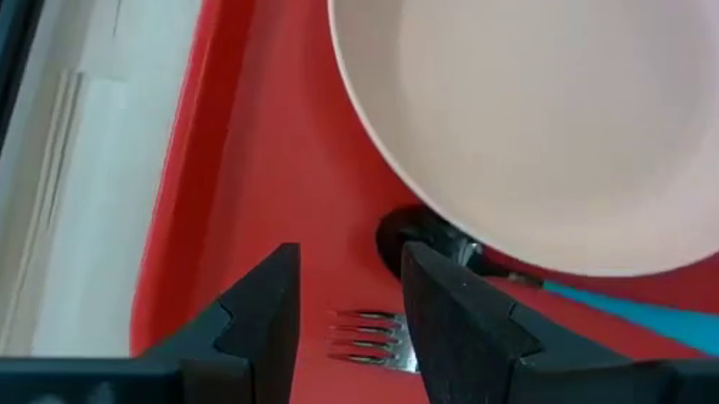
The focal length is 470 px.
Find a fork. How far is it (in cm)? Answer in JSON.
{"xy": [371, 337], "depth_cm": 21.9}
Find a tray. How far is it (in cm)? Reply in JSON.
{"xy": [278, 178], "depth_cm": 22.9}
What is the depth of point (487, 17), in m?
0.247
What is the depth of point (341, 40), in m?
0.201
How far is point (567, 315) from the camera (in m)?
0.231
